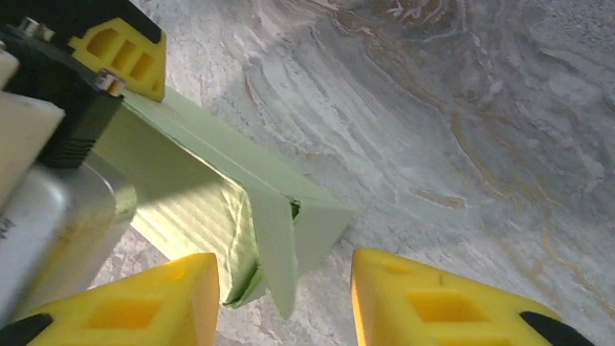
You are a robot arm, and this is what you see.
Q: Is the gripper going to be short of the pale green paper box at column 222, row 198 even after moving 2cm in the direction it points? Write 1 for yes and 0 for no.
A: 1
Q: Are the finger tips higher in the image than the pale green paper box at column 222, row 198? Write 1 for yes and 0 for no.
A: 0.
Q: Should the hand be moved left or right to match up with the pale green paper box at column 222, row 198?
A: Left.
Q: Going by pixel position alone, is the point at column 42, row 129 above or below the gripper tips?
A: Above.
